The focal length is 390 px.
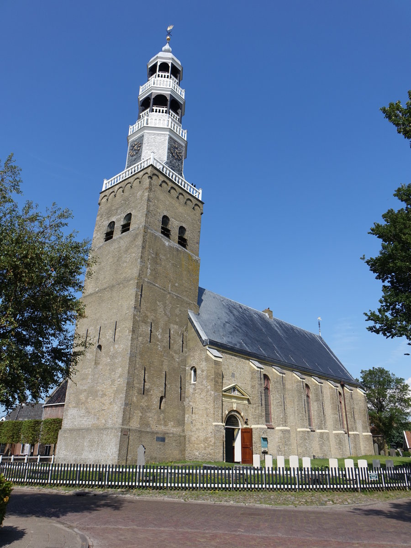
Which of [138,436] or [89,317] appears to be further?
[89,317]

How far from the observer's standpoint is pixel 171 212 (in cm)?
3078

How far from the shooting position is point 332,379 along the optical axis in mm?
38375

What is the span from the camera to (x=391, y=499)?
16.7 metres

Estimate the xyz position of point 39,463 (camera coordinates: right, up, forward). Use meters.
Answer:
(-8.11, -9.25, 19.22)

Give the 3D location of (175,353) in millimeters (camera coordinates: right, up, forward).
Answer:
(-2084, -5551, 27406)

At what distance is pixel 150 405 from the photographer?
79.9 feet

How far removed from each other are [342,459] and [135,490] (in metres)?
23.0

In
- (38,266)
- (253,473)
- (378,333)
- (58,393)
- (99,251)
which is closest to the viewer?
(38,266)

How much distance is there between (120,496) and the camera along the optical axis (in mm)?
15797

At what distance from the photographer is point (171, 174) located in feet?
104

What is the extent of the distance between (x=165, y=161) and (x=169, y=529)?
1074 inches

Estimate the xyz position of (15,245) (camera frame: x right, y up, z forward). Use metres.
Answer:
(-5.99, 0.92, 12.42)

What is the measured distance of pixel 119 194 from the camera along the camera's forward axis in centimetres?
3128

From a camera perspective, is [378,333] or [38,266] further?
[378,333]

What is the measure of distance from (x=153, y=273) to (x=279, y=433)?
14.9m

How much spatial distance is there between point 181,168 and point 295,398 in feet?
70.4

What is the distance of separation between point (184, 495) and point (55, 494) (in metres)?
5.57

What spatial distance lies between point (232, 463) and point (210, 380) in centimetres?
523

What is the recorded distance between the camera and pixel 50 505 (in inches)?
534

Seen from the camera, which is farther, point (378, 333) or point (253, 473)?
point (378, 333)

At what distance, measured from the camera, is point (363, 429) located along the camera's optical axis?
128 ft

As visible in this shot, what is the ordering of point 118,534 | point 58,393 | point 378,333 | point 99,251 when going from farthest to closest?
point 58,393
point 99,251
point 378,333
point 118,534
